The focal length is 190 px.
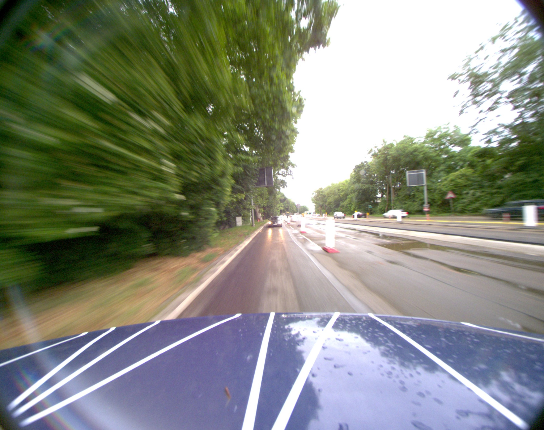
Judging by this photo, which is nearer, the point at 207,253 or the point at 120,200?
the point at 120,200

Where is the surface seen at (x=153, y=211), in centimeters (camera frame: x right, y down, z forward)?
(-235, -10, 375)

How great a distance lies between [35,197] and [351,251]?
8.80 metres

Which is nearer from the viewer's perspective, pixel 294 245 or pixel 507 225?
pixel 294 245

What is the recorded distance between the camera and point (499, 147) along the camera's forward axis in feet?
67.5

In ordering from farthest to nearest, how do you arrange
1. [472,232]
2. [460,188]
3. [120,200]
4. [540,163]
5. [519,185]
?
[460,188]
[519,185]
[540,163]
[472,232]
[120,200]

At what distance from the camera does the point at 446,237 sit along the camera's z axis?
10.3 m

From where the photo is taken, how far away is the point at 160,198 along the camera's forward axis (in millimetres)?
3712

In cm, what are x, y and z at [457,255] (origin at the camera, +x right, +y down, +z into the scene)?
(661, 136, 685)

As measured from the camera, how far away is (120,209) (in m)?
2.96

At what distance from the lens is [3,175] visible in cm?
208

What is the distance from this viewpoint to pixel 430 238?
10.5 m

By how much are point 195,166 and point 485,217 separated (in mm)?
30741

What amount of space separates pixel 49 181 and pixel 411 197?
169 ft

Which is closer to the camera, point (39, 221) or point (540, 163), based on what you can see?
point (39, 221)

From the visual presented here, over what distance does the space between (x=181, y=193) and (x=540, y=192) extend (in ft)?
101

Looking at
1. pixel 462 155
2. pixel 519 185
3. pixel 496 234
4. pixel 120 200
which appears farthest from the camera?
pixel 462 155

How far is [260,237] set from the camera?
1443cm

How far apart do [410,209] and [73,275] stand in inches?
1612

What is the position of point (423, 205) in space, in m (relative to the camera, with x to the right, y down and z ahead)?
(25.42, -1.91, 32.36)

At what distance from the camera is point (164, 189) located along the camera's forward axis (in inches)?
152

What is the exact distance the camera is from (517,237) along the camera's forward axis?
8565 millimetres

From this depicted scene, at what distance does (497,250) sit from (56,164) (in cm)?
1211
